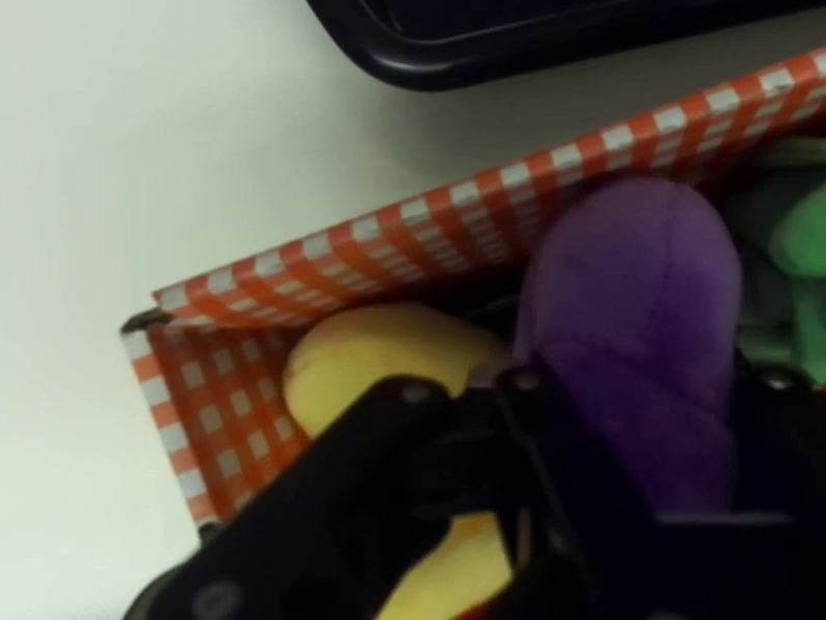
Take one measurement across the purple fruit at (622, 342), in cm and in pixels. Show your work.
Real size ≈ 4.0 cm
Edge pixels: (515, 340), (734, 346)
Size in pixels = √((734 − 515)² + (346 − 340)²) = 219 px
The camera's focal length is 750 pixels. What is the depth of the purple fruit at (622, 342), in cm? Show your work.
Distance from the camera = focal length × real size / size in pixels = 750 × 4.0 / 219 = 13.7 cm
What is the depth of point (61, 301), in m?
0.262
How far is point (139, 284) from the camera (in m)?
0.259
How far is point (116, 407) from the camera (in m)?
0.263
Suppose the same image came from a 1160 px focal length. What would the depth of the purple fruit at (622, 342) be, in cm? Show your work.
Distance from the camera = focal length × real size / size in pixels = 1160 × 4.0 / 219 = 21.2 cm
